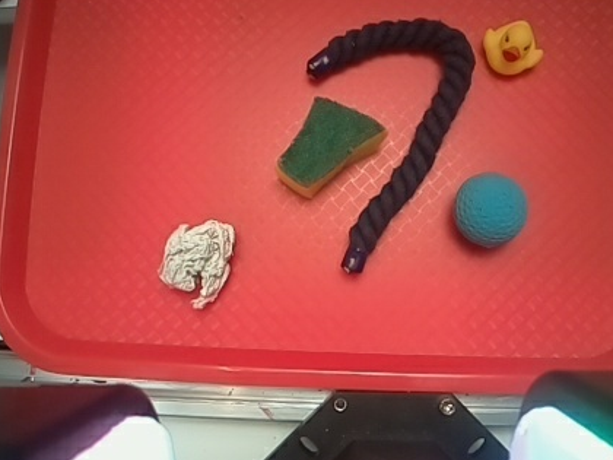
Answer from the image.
**Question:** So how far away from us is point (295,289) in this picture? (Unit: cm) Return JSON.
**Answer:** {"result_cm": 26.7}

**Question:** depth from camera for the sponge
(Unit: cm) Return JSON.
**Answer:** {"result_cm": 26.1}

